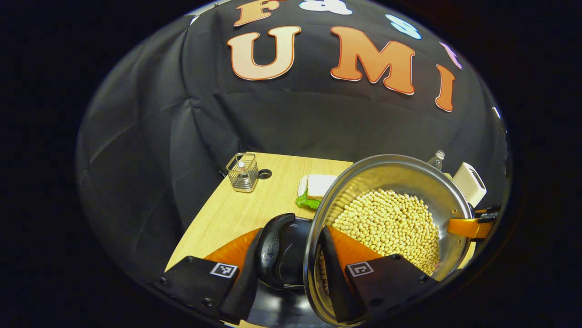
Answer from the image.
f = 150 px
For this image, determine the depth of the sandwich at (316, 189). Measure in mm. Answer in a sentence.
Relative to the camera, the sandwich at (316, 189) sits at a depth of 413 mm.
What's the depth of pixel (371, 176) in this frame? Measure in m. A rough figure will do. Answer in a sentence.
Along the camera's viewing axis, pixel (371, 176) is 0.18 m out.
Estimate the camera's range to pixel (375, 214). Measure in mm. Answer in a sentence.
From where the picture was taken, pixel (375, 214) is about 166 mm away.
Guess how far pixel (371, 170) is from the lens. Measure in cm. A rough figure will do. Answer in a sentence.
Along the camera's viewing axis, pixel (371, 170) is 17 cm out.
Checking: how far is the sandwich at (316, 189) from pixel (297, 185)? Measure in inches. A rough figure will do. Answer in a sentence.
A string stretched from the sandwich at (316, 189) to pixel (297, 185) would measure 4 in.
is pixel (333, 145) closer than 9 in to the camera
no
